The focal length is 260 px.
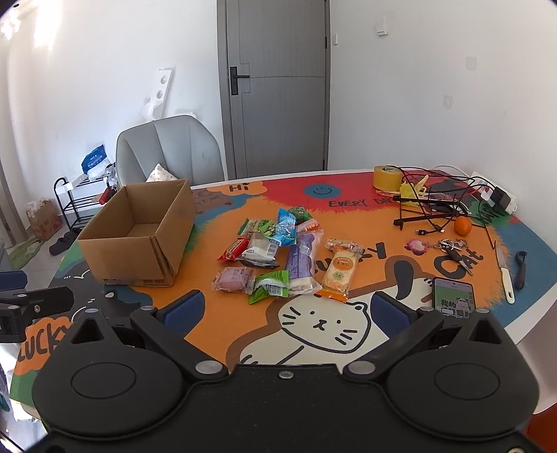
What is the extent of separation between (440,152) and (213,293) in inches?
37.42

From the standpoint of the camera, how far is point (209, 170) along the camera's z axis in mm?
1052

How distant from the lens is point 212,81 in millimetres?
1638

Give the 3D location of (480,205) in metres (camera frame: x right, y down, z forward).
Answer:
(0.541, -0.068, 0.572)

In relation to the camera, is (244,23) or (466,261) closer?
(466,261)

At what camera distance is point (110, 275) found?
0.336 meters

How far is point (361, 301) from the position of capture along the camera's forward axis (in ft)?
1.108

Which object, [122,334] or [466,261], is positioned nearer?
[122,334]

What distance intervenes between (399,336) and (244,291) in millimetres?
297

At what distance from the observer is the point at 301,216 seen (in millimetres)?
477

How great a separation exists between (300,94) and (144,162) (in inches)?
54.37

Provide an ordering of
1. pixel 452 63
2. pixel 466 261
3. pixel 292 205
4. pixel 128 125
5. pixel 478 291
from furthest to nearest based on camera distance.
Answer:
1. pixel 128 125
2. pixel 452 63
3. pixel 292 205
4. pixel 466 261
5. pixel 478 291

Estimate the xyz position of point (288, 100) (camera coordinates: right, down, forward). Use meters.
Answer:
(0.018, -0.998, 1.835)

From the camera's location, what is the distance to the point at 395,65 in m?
0.981

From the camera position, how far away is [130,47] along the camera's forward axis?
1313 millimetres

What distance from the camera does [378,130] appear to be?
4.240 feet

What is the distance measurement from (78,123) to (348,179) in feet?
7.122

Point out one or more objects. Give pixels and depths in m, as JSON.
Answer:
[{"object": "phone", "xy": [454, 296], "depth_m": 0.313}]
